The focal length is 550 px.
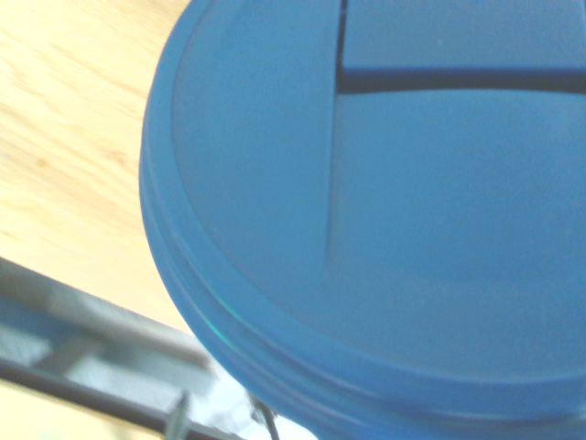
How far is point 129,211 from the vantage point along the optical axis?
1.280ft

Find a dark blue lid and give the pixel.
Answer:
[385,210]
